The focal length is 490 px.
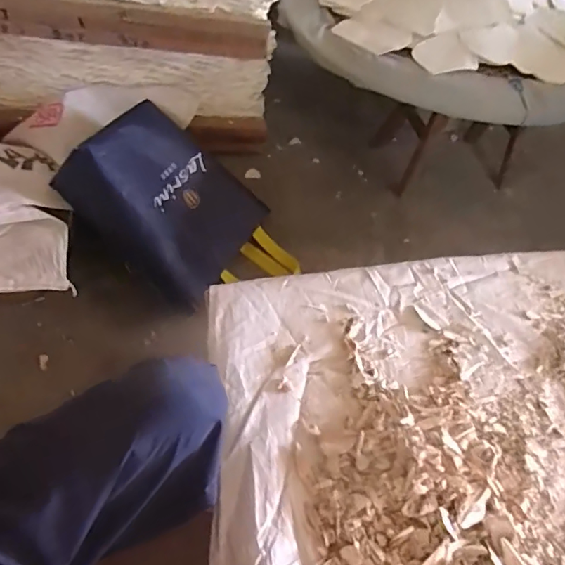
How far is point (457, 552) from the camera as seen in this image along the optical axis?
0.49 meters

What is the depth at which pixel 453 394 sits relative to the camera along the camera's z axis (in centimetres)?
60.1

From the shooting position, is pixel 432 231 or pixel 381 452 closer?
pixel 381 452

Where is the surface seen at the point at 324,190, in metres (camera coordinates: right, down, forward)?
(0.104, -0.227, 1.225)

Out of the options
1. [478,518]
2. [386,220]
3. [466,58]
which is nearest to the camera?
[478,518]

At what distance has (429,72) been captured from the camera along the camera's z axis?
1.03 meters

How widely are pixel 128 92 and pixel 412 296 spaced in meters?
0.80

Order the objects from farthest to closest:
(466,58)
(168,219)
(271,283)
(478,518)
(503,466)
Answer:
(466,58), (168,219), (271,283), (503,466), (478,518)

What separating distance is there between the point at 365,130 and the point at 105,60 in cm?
72.1

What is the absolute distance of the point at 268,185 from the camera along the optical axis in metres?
1.19

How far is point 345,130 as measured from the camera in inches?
56.41

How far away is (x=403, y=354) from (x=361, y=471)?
16.8cm

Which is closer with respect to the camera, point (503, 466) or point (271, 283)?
point (503, 466)

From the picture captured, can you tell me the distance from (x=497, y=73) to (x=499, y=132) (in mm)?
500

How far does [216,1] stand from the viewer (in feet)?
3.27

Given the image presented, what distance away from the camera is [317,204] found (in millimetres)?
1192

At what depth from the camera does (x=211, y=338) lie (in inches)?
24.22

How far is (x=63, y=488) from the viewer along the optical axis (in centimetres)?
39.5

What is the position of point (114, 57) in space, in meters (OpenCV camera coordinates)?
(-0.350, -0.469, 1.033)

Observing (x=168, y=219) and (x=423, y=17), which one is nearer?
(x=168, y=219)

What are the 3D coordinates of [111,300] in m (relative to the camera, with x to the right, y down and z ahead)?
(-0.323, 0.034, 0.933)

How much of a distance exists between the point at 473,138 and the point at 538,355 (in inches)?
38.91

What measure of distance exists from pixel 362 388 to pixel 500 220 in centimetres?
81.7
